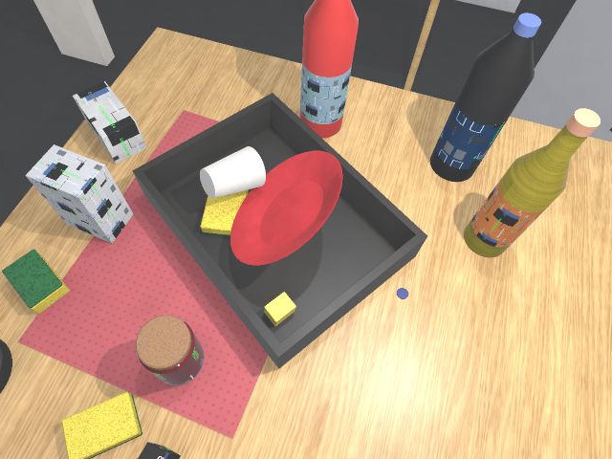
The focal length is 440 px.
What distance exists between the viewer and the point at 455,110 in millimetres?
738

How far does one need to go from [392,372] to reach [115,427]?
401mm

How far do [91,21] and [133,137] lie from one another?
47.64 inches

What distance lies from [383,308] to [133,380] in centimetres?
40.0

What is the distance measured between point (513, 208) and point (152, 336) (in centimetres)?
53.6

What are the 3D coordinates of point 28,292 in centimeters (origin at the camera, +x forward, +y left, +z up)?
(66.4, 42.9, -9.7)

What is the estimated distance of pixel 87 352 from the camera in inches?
25.80

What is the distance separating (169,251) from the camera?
2.443 ft

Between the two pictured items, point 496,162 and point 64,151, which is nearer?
point 64,151

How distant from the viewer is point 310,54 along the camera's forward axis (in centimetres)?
72.7

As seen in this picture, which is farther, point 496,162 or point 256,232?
point 496,162

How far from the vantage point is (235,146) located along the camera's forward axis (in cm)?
85.7

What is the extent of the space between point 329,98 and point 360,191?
0.18 metres

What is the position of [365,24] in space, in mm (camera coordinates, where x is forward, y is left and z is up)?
(2074, -282, 969)

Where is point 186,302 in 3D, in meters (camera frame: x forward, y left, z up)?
(0.701, 0.192, -0.118)

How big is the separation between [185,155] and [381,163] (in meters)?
0.37

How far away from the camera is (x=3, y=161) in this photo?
1599 mm

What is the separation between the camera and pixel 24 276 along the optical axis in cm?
67.6

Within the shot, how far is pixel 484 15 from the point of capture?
2141 mm

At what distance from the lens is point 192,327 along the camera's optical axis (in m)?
0.68
